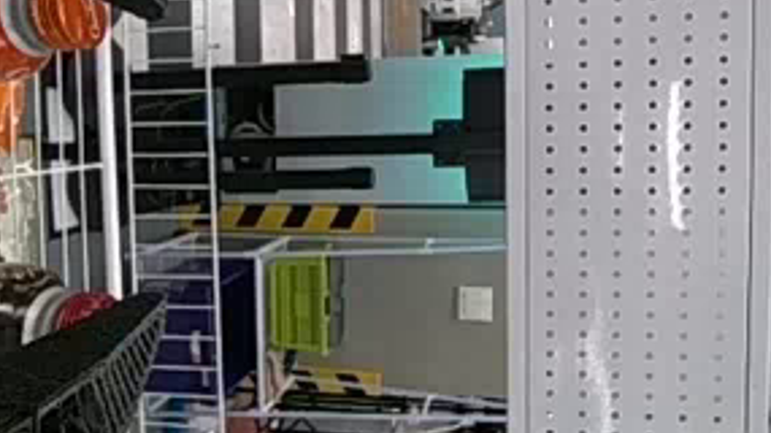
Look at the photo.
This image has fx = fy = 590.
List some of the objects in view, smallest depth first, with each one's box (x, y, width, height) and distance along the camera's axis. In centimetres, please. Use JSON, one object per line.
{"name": "dark blue storage bin", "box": [141, 257, 116, 138], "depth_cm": 188.6}
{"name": "green plastic crate", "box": [271, 257, 62, 100], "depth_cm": 191.3}

